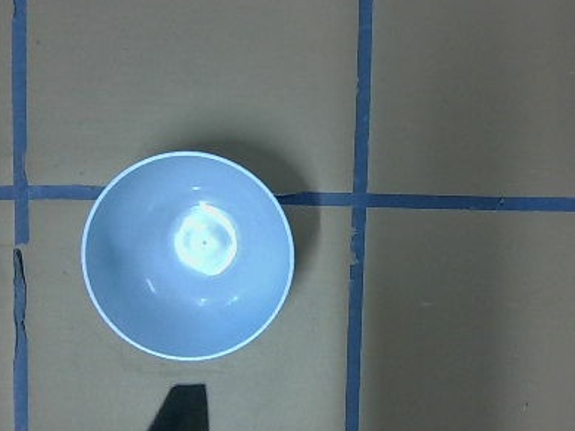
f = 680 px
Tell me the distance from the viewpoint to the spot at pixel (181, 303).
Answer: From where the picture was taken, the spot at pixel (181, 303) is about 49.7 cm away.
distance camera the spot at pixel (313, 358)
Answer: In camera coordinates, the spot at pixel (313, 358) has a depth of 50.9 cm.
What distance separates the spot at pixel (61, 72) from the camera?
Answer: The spot at pixel (61, 72) has a depth from the camera of 49.6 cm.
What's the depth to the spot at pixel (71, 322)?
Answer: Measured from the camera, the spot at pixel (71, 322) is 52.1 cm away.
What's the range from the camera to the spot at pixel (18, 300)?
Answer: Measured from the camera, the spot at pixel (18, 300) is 52.1 cm away.
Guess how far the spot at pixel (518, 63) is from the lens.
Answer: The spot at pixel (518, 63) appears at a camera distance of 46.9 cm.
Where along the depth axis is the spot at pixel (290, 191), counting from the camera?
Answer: Measured from the camera, the spot at pixel (290, 191) is 49.6 cm away.
